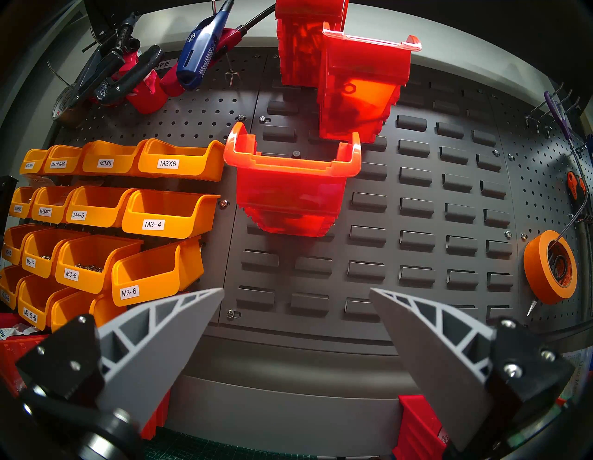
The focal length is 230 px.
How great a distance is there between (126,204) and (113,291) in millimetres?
106

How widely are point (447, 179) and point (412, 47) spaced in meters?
0.216

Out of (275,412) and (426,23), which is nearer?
(275,412)

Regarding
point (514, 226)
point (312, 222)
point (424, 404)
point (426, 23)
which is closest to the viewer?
point (312, 222)

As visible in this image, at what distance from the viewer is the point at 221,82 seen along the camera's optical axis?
380 mm

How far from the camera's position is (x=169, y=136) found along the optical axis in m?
0.358

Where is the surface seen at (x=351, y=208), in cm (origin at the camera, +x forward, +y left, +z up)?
(32.6, -8.2, 3.3)

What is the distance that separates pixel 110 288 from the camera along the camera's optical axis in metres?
0.247

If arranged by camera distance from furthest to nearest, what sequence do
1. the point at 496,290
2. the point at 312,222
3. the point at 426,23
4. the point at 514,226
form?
the point at 426,23, the point at 514,226, the point at 496,290, the point at 312,222

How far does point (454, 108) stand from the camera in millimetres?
366

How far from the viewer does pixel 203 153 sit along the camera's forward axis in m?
0.317

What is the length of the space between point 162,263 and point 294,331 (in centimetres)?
20.3

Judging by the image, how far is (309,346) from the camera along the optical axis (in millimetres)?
289

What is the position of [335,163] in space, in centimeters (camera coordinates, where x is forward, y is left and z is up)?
(16.0, -2.9, 4.8)

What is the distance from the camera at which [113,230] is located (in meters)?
0.321

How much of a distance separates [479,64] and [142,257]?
0.801 metres

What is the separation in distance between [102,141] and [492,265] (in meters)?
0.619

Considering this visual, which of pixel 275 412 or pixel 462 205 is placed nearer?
pixel 275 412

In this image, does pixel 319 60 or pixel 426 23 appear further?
pixel 426 23

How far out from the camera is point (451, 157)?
343 millimetres

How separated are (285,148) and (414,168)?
205 millimetres

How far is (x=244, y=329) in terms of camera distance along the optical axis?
0.971 ft

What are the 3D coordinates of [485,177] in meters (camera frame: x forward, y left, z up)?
(0.337, -0.320, 0.090)
